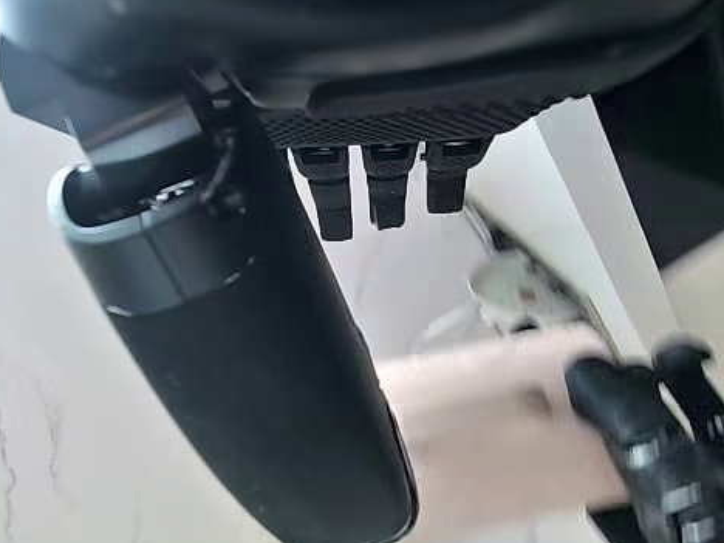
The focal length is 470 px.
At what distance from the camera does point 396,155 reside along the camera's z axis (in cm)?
12.8

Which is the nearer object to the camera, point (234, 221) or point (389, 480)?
point (234, 221)

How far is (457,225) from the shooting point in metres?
0.989

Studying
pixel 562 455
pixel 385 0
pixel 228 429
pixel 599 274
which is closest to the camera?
pixel 385 0

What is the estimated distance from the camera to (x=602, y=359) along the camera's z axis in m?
0.188

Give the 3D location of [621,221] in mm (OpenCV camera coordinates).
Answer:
(206, -40, 392)

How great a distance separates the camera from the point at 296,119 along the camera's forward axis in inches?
2.71

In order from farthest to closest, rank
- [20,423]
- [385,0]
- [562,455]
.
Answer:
1. [20,423]
2. [562,455]
3. [385,0]

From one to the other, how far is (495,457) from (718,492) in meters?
0.068

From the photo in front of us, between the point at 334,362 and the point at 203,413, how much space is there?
0.021m

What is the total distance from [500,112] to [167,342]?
0.189ft

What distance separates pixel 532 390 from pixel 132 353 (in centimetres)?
16.5

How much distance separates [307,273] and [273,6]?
0.033 meters

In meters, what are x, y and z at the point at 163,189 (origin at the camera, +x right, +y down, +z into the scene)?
(-0.024, -0.010, 0.055)

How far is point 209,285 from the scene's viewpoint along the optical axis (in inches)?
2.29

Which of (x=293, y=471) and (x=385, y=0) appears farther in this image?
(x=293, y=471)

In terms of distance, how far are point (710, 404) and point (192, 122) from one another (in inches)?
8.43

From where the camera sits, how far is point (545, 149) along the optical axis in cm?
35.9

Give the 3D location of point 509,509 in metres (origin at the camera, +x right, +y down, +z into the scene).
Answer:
(0.058, 0.095, 0.191)

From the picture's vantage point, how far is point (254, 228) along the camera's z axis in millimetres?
58

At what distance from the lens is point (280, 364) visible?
0.218 feet

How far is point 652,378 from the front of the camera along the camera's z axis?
6.81 inches

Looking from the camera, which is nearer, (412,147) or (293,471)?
(293,471)
